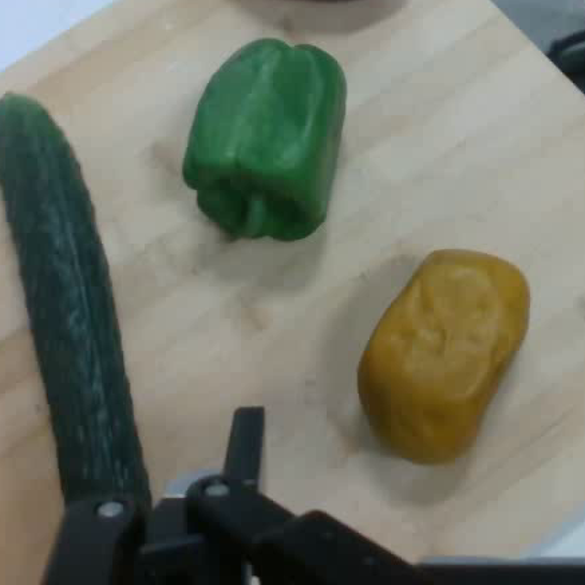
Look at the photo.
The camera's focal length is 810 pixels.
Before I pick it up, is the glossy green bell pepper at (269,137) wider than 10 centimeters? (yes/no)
no

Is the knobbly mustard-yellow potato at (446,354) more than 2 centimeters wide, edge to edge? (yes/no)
yes

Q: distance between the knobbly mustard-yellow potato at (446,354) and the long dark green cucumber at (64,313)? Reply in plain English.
The 3D distance between the knobbly mustard-yellow potato at (446,354) and the long dark green cucumber at (64,313) comes to 16.9 centimeters.

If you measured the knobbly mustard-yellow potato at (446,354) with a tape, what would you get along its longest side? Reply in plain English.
From one end to the other, the knobbly mustard-yellow potato at (446,354) is roughly 9.3 centimeters.

